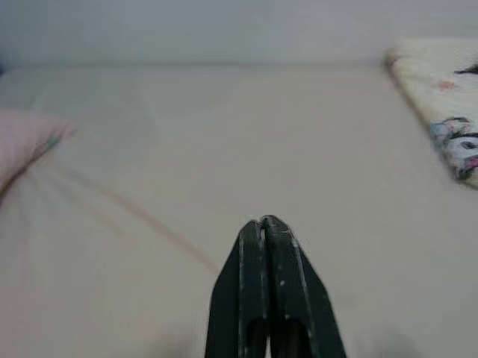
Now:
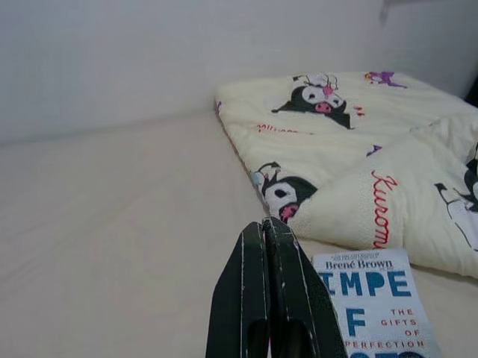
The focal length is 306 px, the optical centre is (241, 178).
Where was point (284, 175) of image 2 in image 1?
[472, 131]
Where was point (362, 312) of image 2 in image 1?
out of view
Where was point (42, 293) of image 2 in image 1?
[247, 179]
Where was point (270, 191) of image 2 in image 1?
[455, 142]
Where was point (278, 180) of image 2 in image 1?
[465, 133]
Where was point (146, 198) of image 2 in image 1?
[324, 128]
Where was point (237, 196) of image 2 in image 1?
[412, 143]
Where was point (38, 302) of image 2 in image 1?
[246, 184]
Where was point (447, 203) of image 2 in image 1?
out of view
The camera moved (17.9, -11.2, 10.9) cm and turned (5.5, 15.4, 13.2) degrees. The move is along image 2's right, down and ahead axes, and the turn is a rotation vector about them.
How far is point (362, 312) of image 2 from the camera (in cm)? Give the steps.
In image 1: out of view, so can't triangulate
Estimated depth ≈ 43.9 cm
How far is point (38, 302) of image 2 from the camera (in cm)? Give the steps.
In image 1: (246, 184)
Lens distortion: small
With the camera's turn undone = (246, 184) rotated by (-5.5, -15.4, -13.2) degrees = (167, 222)
Shift in x = 167 - 38 = 129 px
Pixels from centre = 167 - 241 = -74 px
Depth = (focal length × move right - pixels from centre × move ahead) / shift = (306 × 17.9 - (-74) × 10.9) / 129 = (5477.4 - (-806.6)) / 129 = 6284 / 129 = 48.7 cm
